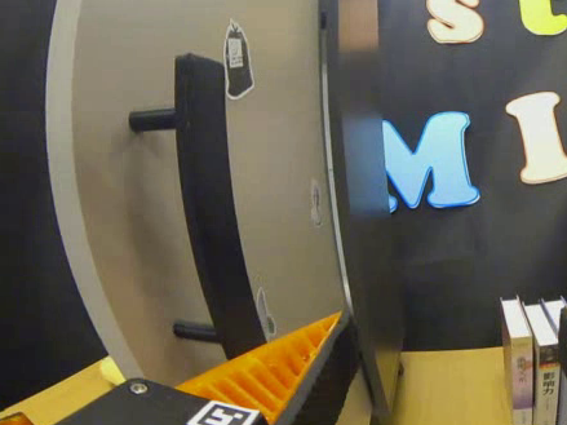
Relative to the camera, point column 463, row 399 sits at a depth of 65.6 centimeters.
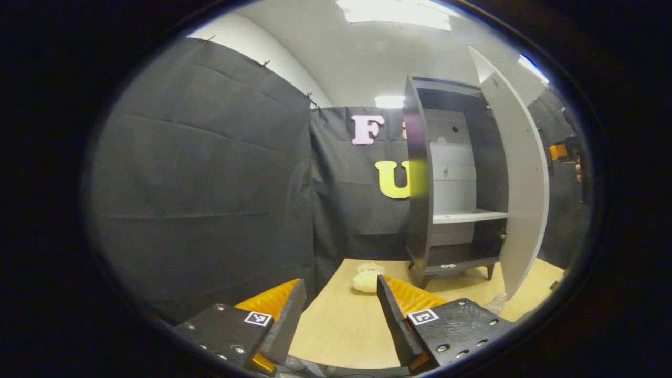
Relative to the camera, point column 366, row 91 sits at a depth of 312.7 centimeters.
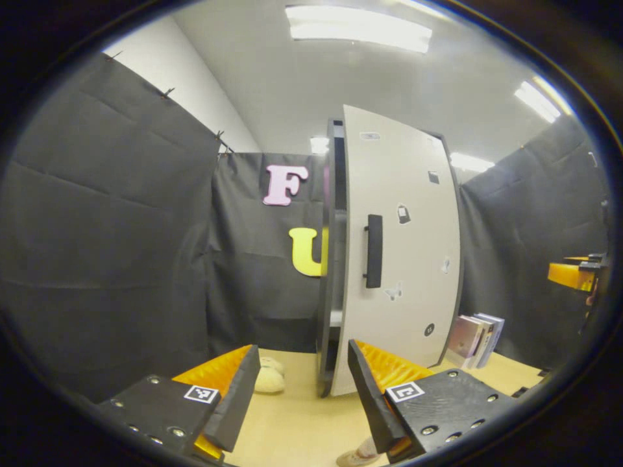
Relative to the camera, point column 131, row 329 sits at a depth of 47.4 centimeters.
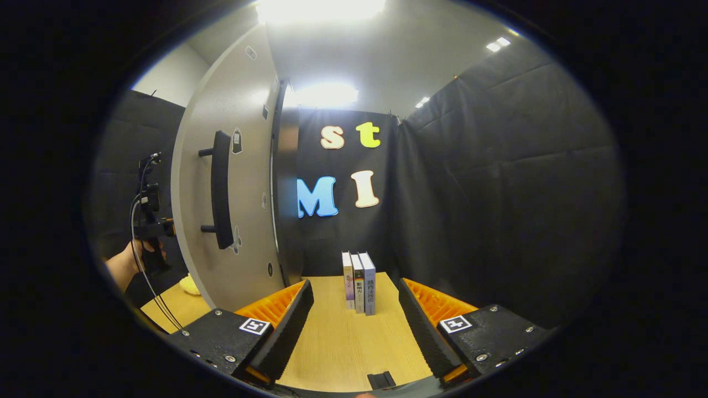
Relative to the camera, point column 386, row 174 sits at a depth of 131.4 centimeters.
